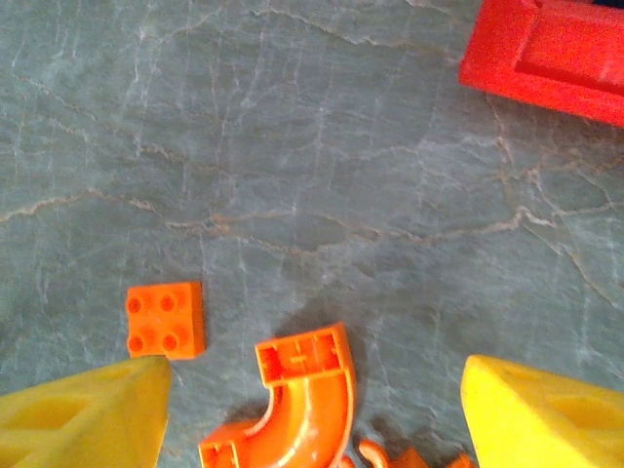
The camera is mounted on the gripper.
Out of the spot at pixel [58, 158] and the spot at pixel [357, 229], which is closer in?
The spot at pixel [357, 229] sits closer.

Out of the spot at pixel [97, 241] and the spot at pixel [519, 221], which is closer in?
The spot at pixel [519, 221] sits closer.

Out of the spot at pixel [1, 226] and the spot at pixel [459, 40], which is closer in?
The spot at pixel [459, 40] sits closer.

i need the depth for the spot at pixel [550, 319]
It's about 5.4 inches away.

